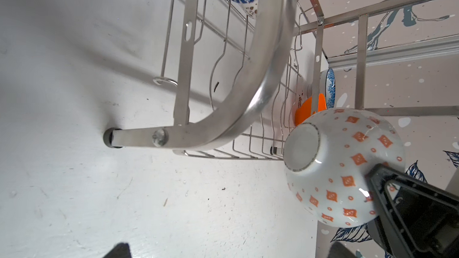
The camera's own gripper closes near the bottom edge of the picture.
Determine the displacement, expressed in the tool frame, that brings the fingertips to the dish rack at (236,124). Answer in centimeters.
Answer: Go 0.4 centimeters right, 5.3 centimeters up and 1.7 centimeters forward.
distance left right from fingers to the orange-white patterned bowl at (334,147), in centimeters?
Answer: 9.4 centimeters right, roughly.
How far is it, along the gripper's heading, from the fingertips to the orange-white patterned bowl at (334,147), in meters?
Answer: Something like 0.090 meters.
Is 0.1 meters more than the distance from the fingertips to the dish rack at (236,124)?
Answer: Yes.
